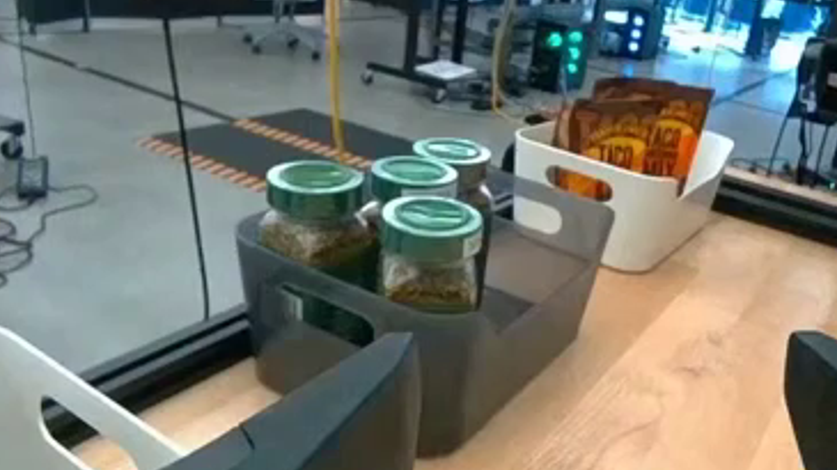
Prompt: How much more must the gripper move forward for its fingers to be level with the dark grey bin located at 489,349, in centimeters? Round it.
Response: Around 21 cm.

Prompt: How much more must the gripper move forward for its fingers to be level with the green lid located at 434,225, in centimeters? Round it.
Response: Around 21 cm.

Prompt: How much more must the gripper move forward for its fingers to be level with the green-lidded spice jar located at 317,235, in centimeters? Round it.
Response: Around 23 cm.

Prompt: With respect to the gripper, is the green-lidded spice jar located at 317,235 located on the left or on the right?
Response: Left.

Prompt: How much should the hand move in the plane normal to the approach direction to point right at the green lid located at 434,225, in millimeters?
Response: Left: 51 mm; down: 45 mm.

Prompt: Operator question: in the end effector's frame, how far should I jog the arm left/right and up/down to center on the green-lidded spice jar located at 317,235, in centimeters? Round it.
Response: Left: 11 cm; down: 6 cm.

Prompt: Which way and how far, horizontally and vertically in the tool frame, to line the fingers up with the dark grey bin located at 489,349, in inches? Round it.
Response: Left: 1 in; down: 4 in.

